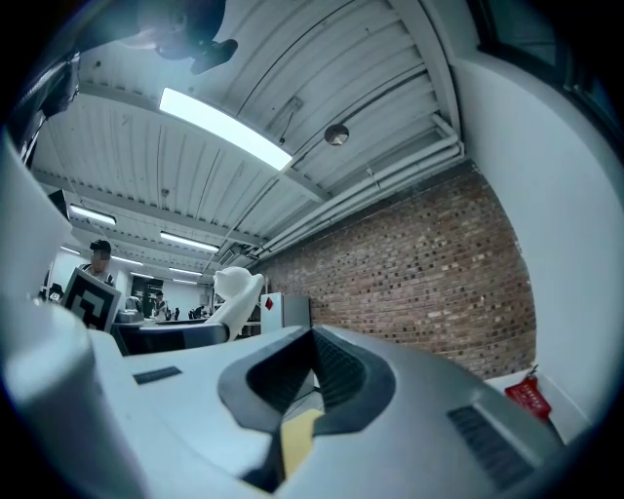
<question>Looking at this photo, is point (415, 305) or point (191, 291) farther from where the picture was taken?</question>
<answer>Point (191, 291)</answer>
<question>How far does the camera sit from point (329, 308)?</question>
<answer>1.94 metres</answer>
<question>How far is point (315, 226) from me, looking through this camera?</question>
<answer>2.23 metres</answer>
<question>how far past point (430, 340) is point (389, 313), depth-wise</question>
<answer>0.35 metres</answer>
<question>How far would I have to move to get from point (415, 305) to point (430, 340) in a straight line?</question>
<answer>0.38 metres</answer>
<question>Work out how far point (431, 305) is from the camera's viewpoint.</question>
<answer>1.14 metres</answer>
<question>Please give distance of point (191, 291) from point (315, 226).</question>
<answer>4.98 metres</answer>
